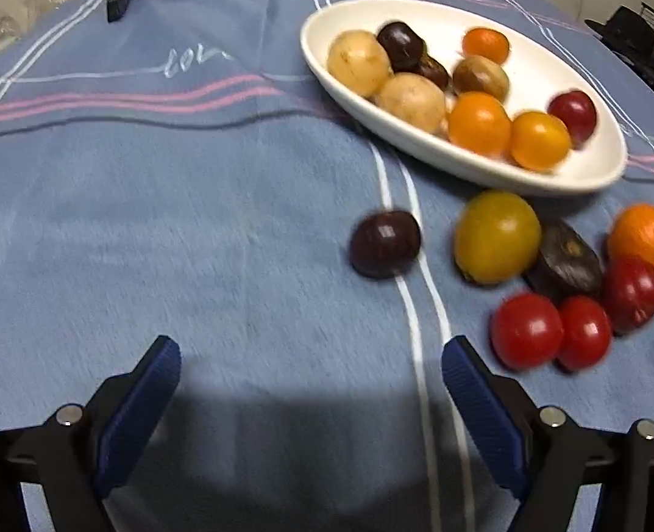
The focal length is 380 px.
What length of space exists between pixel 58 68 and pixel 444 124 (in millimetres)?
315

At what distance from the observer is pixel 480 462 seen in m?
0.119

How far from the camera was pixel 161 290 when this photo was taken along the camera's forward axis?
0.468ft

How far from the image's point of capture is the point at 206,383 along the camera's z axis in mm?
125

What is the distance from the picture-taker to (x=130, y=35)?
27.2 cm

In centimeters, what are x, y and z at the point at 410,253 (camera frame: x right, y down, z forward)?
(3.4, -0.5, 14.9)

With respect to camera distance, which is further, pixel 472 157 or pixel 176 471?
pixel 472 157

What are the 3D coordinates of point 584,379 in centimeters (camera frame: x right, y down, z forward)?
(11.9, 5.4, 13.8)

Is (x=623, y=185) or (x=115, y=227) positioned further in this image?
(x=623, y=185)

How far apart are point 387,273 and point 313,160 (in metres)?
0.075

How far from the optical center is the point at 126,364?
0.407 ft

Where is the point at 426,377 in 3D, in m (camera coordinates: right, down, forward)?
(0.038, 0.043, 0.137)

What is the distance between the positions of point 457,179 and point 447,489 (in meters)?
0.153

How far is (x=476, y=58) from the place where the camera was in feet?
0.713

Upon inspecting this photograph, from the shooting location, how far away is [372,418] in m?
0.126

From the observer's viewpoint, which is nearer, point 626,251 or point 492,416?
point 492,416

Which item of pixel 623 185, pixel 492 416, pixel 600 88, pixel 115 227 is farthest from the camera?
pixel 600 88

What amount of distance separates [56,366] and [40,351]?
0.039 ft

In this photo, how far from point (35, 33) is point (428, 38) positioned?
426 mm

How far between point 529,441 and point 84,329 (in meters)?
0.155

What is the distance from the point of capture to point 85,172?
17.0 centimetres

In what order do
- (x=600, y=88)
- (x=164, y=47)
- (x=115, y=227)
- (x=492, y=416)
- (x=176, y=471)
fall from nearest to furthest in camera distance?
(x=492, y=416) → (x=176, y=471) → (x=115, y=227) → (x=164, y=47) → (x=600, y=88)

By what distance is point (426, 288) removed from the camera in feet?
0.516
